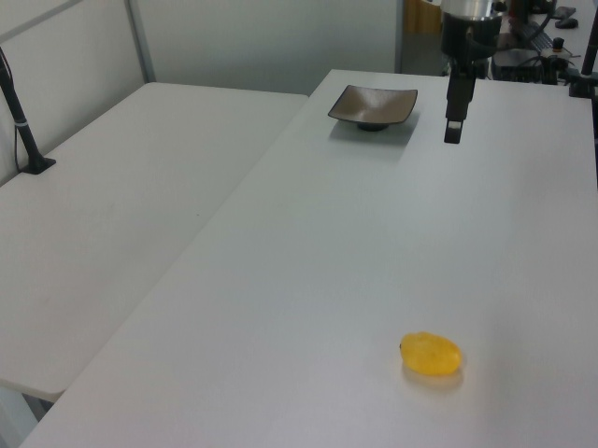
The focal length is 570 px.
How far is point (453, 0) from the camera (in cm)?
72.0
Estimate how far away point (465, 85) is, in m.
0.74
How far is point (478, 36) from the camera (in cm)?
73.3
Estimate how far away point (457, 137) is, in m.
0.79
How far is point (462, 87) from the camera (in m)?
0.74
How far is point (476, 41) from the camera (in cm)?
73.6
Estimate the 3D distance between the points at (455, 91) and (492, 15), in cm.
10.0
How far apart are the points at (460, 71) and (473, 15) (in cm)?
7.5
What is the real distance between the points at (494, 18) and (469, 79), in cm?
8.7
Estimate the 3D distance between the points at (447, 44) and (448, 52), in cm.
1.1
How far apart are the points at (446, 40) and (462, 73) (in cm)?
4.9
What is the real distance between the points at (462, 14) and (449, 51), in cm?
5.3
